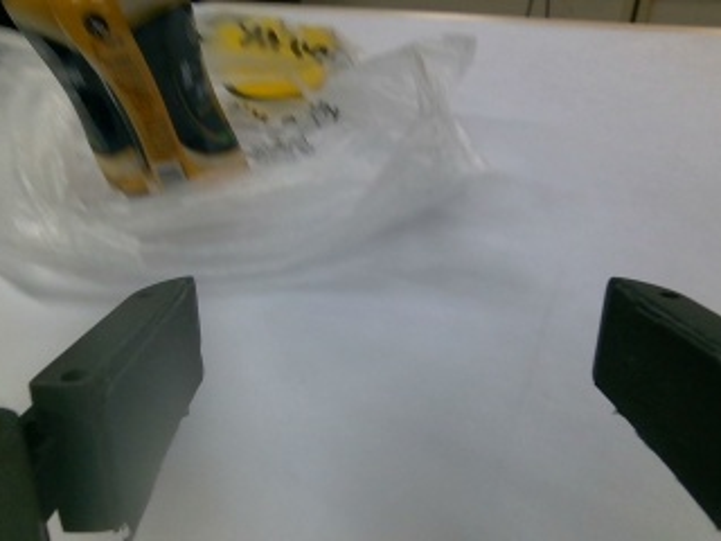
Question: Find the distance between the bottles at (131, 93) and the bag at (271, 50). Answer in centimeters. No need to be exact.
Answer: 16cm.

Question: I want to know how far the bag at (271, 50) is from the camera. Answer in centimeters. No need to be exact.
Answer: 36cm.

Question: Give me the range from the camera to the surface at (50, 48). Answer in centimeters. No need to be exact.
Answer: 22cm.

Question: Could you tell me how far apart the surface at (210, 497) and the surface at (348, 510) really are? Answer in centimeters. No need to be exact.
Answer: 5cm.

